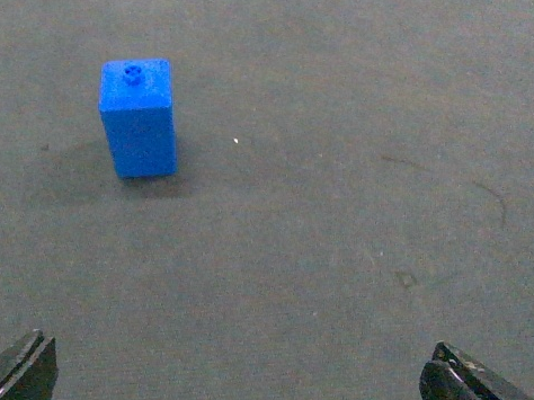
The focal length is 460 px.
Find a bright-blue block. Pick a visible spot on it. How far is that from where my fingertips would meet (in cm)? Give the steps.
Where the fingertips would meet: at (244, 337), depth ≈ 10.0 cm
Bright-blue block: at (134, 105), depth ≈ 29.2 cm
Forward = object depth - fingertip depth = 29.2 - 10.0 = 19.2 cm
Right of the fingertips ≈ -5.3 cm
Down from the fingertips ≈ -10.6 cm
Total distance = √(forward² + right² + down²) = √(19.2² + (-5.3)² + (-10.6)²) = 22.6 cm
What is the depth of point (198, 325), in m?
0.276
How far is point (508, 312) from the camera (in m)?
0.279
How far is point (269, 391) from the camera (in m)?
0.254
